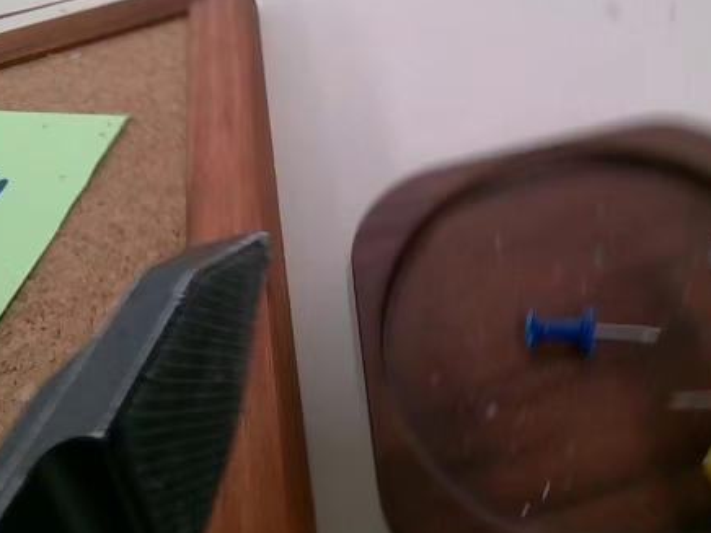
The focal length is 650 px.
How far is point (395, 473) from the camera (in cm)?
11.8
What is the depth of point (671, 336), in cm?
12.7
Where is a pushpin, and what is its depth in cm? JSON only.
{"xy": [578, 331], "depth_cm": 12.9}
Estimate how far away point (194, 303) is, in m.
0.075
